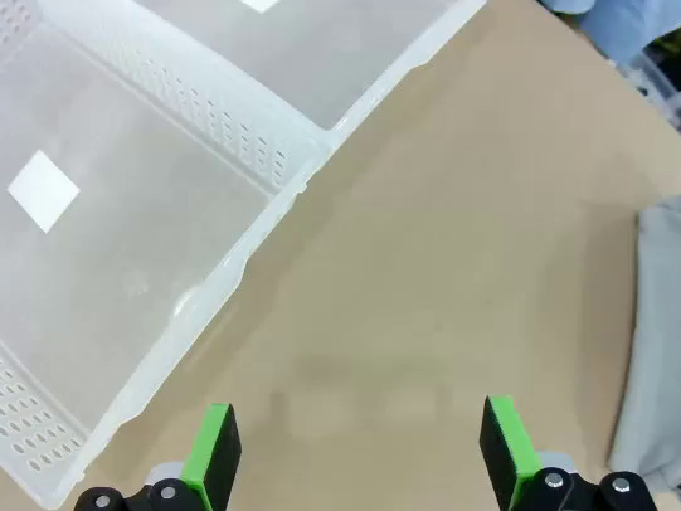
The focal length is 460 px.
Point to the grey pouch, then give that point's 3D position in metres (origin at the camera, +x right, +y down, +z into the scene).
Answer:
[680,348], at (0.232, 0.060, 0.247)

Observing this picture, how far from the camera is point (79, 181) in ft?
0.837

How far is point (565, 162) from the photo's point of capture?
0.998 ft

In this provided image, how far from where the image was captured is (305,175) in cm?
19.8

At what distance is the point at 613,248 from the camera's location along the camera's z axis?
29.6 cm

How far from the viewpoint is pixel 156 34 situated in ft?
0.680

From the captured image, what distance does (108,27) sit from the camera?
0.230 meters

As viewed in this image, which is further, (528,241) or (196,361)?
(528,241)

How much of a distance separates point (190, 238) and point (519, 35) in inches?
11.55

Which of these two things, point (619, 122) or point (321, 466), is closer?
point (321, 466)

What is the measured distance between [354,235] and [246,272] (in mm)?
67

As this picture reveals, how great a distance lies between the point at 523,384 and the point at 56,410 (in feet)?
0.949

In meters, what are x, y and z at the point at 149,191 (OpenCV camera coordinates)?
(-0.116, -0.039, 0.260)

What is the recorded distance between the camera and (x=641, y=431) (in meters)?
0.252

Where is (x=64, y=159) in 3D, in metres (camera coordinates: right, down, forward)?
(-0.179, -0.065, 0.257)

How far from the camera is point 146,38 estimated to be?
0.217 m

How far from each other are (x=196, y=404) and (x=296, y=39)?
0.801 feet

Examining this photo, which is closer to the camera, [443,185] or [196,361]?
[196,361]
